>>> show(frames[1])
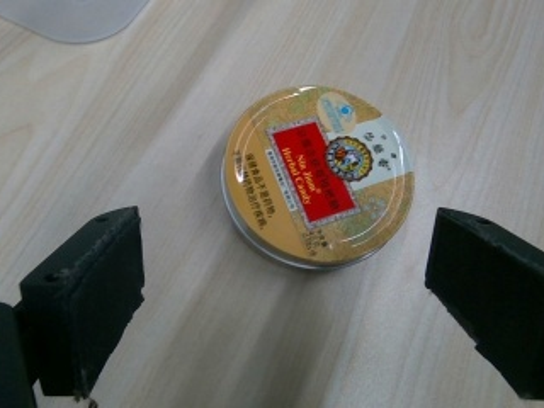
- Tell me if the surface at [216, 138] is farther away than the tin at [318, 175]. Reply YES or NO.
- YES.
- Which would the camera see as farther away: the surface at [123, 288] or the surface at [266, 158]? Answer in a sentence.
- Of the surface at [123, 288] and the surface at [266, 158], the one sitting further away is the surface at [266, 158].
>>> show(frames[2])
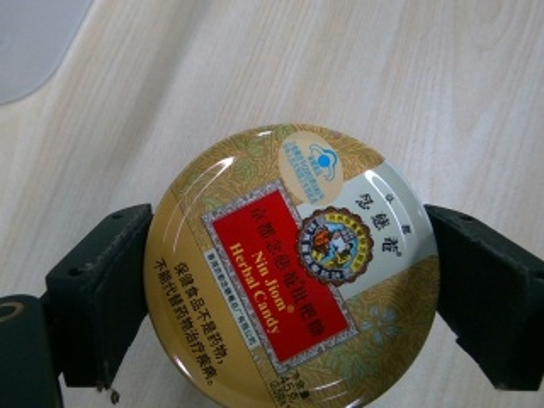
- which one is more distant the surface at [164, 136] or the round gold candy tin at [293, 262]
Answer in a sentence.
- Of the surface at [164, 136] and the round gold candy tin at [293, 262], the one farther from the camera is the surface at [164, 136].
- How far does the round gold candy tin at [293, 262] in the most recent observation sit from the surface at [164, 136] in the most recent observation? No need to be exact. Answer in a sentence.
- The round gold candy tin at [293, 262] in the most recent observation lies at a distance from the surface at [164, 136] in the most recent observation of about 8 cm.
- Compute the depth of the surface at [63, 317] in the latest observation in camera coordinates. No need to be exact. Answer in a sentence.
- Looking through the camera, the surface at [63, 317] in the latest observation is about 6 cm away.
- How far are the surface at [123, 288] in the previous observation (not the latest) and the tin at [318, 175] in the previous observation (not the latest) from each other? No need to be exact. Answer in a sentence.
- Between the surface at [123, 288] in the previous observation (not the latest) and the tin at [318, 175] in the previous observation (not the latest), the distance is 8 cm.
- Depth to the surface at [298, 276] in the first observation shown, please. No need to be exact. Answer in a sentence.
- Along the camera's viewing axis, the surface at [298, 276] in the first observation shown is 14 cm out.
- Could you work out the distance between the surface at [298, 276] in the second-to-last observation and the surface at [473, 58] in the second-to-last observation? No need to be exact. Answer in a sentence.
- The estimated distance from the surface at [473, 58] in the second-to-last observation to the surface at [298, 276] in the second-to-last observation is 15 cm.
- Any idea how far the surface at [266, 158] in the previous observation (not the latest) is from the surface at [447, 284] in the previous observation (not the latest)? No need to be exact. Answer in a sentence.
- Measured in 3D, the distance from the surface at [266, 158] in the previous observation (not the latest) to the surface at [447, 284] in the previous observation (not the latest) is 7 cm.
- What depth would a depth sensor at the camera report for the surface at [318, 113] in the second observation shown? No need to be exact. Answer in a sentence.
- The surface at [318, 113] in the second observation shown is at a depth of 15 cm.
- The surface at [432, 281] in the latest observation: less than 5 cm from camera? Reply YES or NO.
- NO.
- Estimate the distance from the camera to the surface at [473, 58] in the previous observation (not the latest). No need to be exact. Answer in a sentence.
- The distance from the camera to the surface at [473, 58] in the previous observation (not the latest) is 20 cm.
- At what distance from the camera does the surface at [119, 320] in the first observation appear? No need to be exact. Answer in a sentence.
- From the look of it, the surface at [119, 320] in the first observation is 8 cm from the camera.
